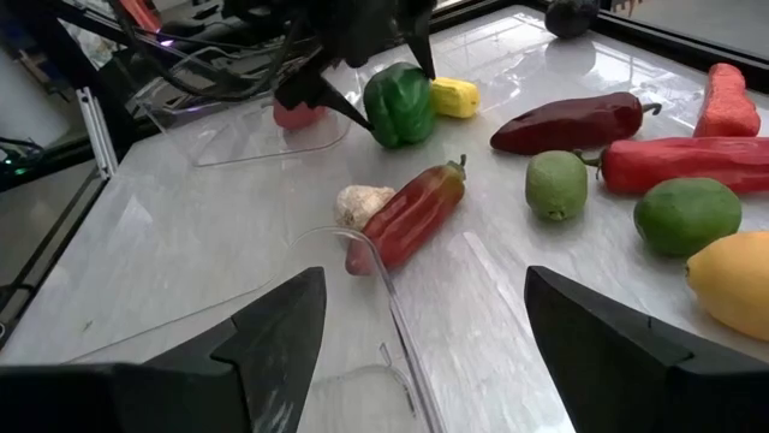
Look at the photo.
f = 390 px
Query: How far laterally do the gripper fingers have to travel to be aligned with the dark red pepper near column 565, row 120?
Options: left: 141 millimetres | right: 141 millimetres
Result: right: 141 millimetres
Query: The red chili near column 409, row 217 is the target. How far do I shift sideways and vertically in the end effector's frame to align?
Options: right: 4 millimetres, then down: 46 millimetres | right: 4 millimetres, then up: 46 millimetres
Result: right: 4 millimetres, then down: 46 millimetres
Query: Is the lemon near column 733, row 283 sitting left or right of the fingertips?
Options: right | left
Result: right
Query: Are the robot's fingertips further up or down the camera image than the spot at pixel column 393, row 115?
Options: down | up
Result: down
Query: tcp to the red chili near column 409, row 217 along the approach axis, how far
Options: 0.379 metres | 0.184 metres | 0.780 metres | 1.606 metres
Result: 0.184 metres
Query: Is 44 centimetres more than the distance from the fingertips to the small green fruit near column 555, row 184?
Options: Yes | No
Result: Yes
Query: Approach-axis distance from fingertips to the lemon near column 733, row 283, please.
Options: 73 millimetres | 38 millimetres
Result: 73 millimetres
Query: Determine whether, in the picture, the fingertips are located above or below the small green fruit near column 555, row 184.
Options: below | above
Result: below
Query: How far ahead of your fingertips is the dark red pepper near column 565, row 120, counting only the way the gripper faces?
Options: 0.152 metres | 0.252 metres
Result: 0.252 metres
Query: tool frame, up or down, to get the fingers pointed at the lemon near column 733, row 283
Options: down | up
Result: down
